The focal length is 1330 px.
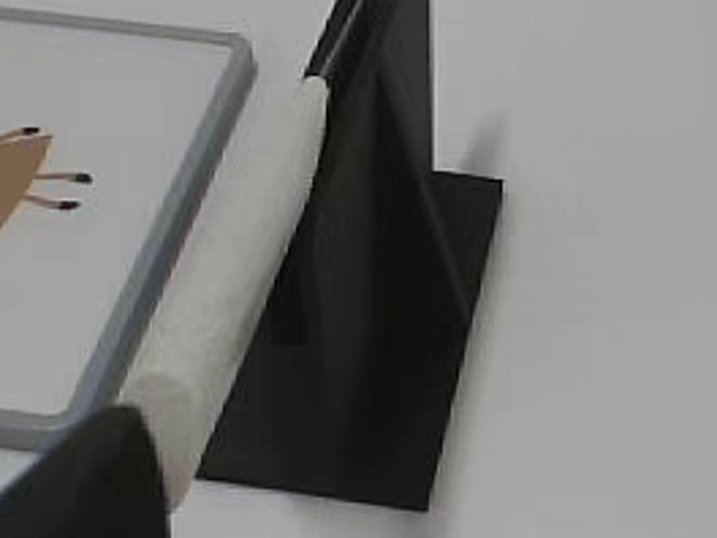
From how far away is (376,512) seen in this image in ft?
1.419

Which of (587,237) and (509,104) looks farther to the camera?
(509,104)

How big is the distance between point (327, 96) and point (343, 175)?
25 mm

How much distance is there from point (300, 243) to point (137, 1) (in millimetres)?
305

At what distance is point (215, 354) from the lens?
290mm

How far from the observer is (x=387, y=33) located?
1.342 ft

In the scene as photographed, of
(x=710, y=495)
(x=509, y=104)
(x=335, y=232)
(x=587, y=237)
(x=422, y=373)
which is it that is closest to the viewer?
(x=335, y=232)

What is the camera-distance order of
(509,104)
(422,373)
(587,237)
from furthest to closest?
(509,104) → (587,237) → (422,373)

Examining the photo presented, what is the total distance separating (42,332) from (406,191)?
5.56 inches

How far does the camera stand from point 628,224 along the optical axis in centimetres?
51.7

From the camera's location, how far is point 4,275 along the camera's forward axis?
504 millimetres

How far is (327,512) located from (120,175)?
176 mm

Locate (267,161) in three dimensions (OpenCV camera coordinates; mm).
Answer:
(-23, -27, 340)

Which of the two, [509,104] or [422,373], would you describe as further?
[509,104]

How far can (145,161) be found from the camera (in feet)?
1.778

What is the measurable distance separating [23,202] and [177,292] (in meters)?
0.247

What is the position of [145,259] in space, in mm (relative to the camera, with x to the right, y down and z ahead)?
(-78, -4, 505)

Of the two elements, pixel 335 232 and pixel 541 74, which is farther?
pixel 541 74

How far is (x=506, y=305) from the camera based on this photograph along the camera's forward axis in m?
0.491

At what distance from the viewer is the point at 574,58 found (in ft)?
1.938

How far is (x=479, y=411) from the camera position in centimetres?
45.8

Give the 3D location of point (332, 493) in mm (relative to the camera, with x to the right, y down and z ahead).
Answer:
(-8, 72, 435)

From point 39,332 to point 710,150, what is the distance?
27.3 centimetres
